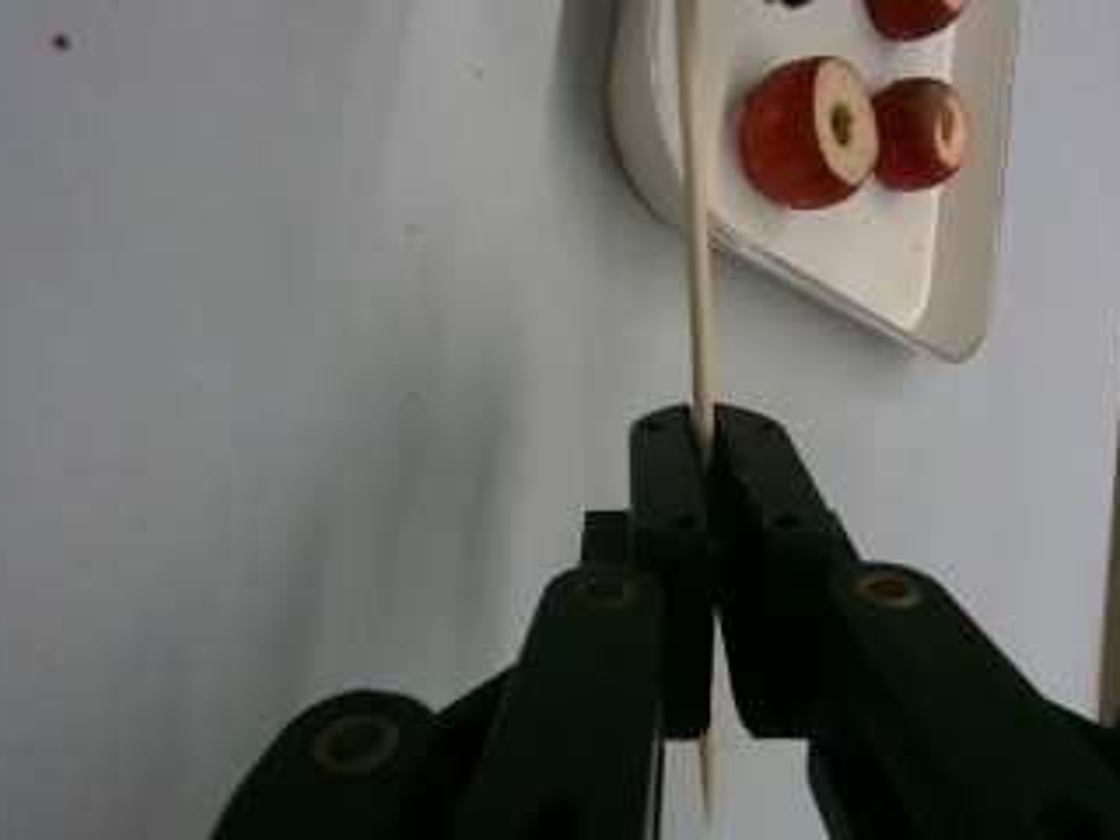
Does the tray located at column 887, row 253 come before or after the image centre in a right-to-left scan?
Answer: before
Suppose the robot wants the red cored fruit located at column 810, row 145 dead centre in its view. Should it rotate the camera left or right?
Answer: right
